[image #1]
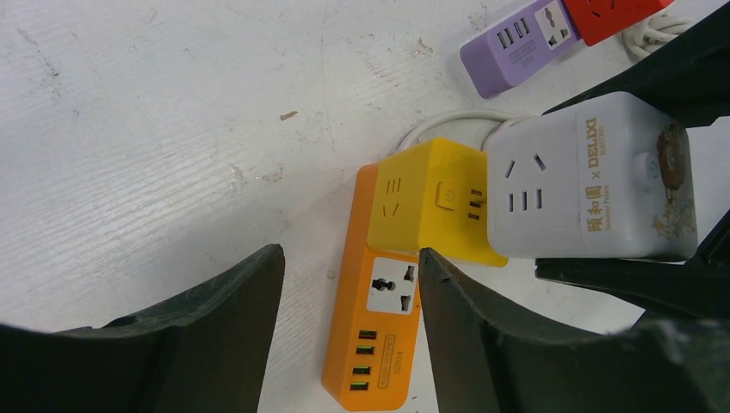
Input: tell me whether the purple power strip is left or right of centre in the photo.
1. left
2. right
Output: 2. right
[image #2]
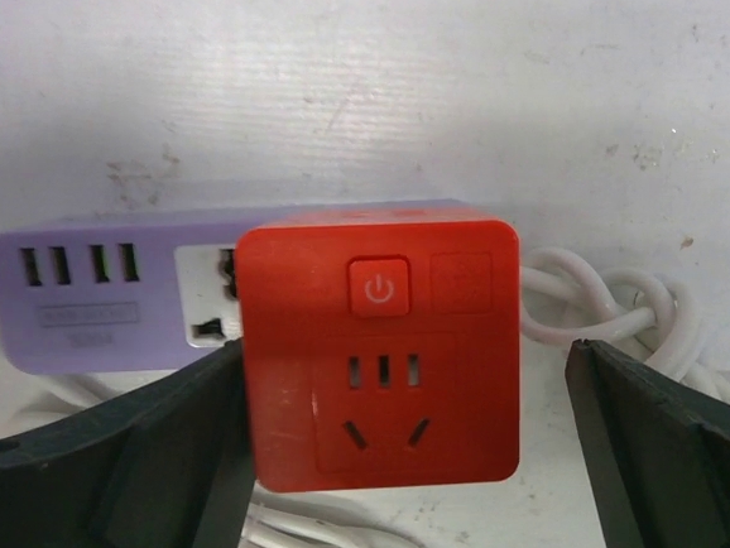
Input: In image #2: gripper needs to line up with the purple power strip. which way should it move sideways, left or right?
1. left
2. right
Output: 1. left
